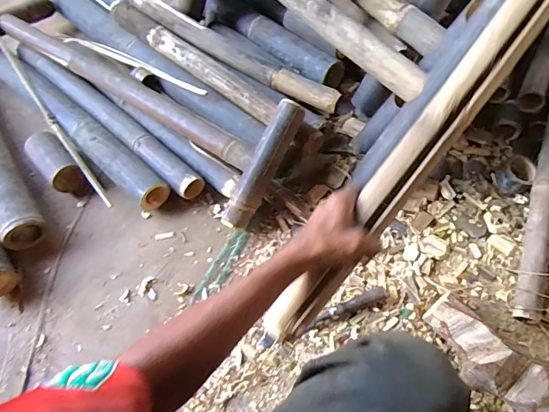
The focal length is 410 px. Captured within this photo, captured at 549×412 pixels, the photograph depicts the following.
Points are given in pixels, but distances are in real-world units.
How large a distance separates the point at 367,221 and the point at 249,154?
35.8 cm

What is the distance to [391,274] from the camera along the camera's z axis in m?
0.772

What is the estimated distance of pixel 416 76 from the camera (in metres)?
0.730

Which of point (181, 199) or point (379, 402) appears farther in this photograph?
point (181, 199)

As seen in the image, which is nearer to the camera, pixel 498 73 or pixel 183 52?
pixel 498 73

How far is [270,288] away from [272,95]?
1.831ft

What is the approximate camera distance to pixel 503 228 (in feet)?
2.629

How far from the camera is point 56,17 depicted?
3.699 feet

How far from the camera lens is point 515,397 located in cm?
62.7

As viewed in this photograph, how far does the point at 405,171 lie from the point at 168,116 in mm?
541

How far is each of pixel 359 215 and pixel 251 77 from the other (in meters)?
0.522

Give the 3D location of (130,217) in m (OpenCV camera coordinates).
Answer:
(-0.300, 0.026, 0.864)

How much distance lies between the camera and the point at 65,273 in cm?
81.8

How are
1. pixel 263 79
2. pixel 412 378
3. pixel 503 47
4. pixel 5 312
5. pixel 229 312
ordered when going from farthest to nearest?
pixel 263 79 → pixel 5 312 → pixel 503 47 → pixel 229 312 → pixel 412 378

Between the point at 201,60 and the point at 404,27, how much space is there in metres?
0.438

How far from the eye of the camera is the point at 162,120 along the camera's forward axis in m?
0.879

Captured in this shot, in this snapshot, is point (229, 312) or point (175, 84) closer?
point (229, 312)

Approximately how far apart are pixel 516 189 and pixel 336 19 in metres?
0.499

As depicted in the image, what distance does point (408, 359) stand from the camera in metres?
0.298

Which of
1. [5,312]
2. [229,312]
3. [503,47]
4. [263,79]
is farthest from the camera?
[263,79]

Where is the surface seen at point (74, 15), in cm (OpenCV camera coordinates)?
(-51.4, -48.8, 109.1)

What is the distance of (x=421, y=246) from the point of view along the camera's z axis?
31.31 inches

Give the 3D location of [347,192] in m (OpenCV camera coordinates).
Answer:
(0.096, -0.016, 0.529)
